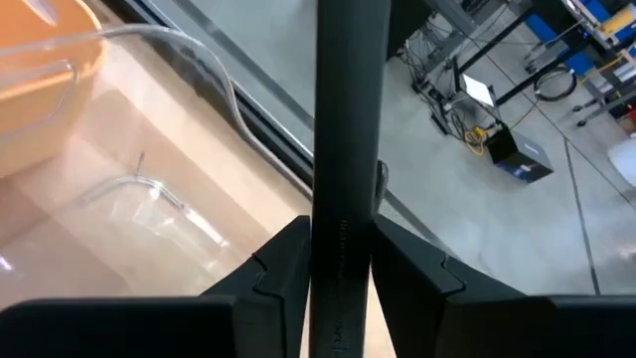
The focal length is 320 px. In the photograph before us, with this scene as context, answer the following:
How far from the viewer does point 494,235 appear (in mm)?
2048

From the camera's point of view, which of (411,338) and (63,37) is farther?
(63,37)

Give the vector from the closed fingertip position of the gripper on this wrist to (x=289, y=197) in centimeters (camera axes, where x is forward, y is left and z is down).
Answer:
(16.7, 3.4, -0.3)

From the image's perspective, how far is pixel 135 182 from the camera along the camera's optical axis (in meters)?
0.211

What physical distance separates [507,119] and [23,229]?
329.4 cm

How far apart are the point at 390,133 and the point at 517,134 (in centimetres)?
121.1

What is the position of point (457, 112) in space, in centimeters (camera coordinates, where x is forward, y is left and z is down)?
(261.5, -114.1, -54.0)

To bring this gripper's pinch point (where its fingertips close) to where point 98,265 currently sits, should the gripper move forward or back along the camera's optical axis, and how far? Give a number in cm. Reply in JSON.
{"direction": "forward", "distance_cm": 7.0}

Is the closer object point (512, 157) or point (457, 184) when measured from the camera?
point (457, 184)

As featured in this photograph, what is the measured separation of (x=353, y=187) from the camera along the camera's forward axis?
0.093 m

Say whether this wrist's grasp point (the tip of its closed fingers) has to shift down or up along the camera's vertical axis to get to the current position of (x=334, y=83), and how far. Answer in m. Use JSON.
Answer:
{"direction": "up", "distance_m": 0.045}

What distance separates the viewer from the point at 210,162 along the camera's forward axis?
24.9cm

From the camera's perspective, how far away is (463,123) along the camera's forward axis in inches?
100.68

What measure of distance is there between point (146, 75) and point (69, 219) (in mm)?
129

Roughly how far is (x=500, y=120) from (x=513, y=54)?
1.463 m

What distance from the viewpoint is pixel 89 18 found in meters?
0.178

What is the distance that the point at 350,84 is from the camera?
3.43 inches

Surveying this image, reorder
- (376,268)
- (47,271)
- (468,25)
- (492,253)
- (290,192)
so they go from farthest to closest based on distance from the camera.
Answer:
(468,25), (492,253), (290,192), (47,271), (376,268)

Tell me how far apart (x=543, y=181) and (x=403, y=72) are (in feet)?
5.462

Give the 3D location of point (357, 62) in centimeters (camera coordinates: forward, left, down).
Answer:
(8.5, -1.1, -3.1)

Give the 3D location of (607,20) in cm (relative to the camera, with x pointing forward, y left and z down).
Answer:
(223.1, -202.0, -110.4)

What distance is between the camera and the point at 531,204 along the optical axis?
2564mm

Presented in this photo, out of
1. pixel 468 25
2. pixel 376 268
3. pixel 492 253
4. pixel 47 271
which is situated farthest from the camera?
pixel 468 25

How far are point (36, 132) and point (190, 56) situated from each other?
0.157 metres

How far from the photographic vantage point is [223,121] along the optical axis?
0.276m

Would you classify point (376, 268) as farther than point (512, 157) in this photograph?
No

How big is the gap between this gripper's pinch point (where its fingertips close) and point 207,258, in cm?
13.8
